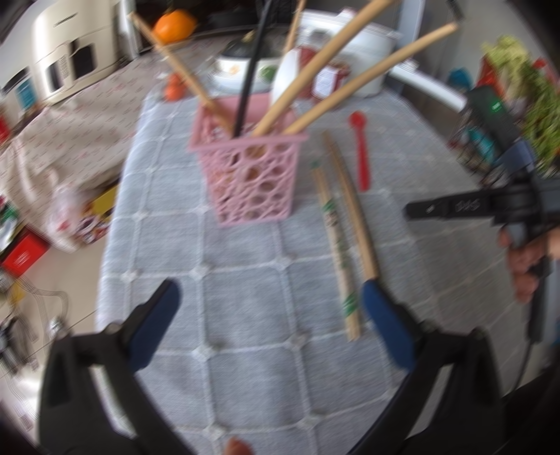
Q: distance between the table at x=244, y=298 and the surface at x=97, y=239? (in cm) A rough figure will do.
Somewhere around 62 centimeters.
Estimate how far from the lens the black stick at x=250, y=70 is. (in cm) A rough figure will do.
I'd say 11 centimeters.
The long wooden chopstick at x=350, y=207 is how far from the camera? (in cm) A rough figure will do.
Looks like 22 centimeters.
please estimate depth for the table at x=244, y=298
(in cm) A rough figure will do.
Its depth is about 16 centimeters.
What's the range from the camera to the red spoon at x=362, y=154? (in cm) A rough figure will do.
Estimated at 27 centimeters.
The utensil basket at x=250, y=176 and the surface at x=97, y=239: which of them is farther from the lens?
My answer is the surface at x=97, y=239.
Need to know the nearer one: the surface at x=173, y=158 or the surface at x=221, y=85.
The surface at x=173, y=158 sits closer.
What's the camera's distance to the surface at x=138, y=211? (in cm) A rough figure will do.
That's 21 centimeters.
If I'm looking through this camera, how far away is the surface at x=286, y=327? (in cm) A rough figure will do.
I'd say 15 centimeters.
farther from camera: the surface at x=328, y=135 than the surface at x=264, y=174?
yes
